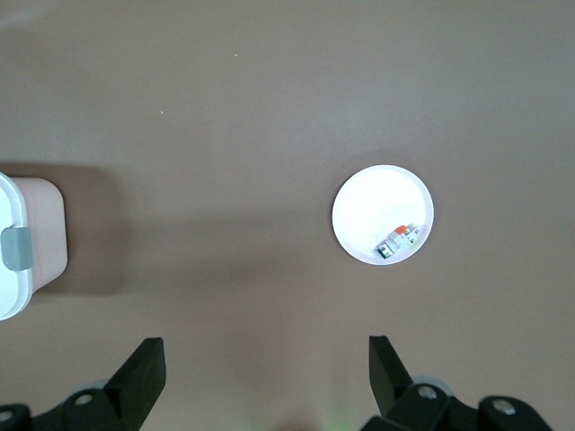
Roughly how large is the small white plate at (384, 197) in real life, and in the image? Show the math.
Real size ≈ 18.4 cm
Opposite edges: (332, 215), (433, 215)
Size in pixels = 433 − 332 = 101 px
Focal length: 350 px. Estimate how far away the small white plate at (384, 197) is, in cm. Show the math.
Distance = focal length × real size ÷ size in pixels = 350 × 18.4 ÷ 101 = 63.8 cm
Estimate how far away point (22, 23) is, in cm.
60.7
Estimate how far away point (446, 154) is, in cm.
62.9
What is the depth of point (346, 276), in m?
0.668
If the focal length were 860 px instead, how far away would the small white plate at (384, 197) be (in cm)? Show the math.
Distance = focal length × real size ÷ size in pixels = 860 × 18.4 ÷ 101 = 156.7 cm
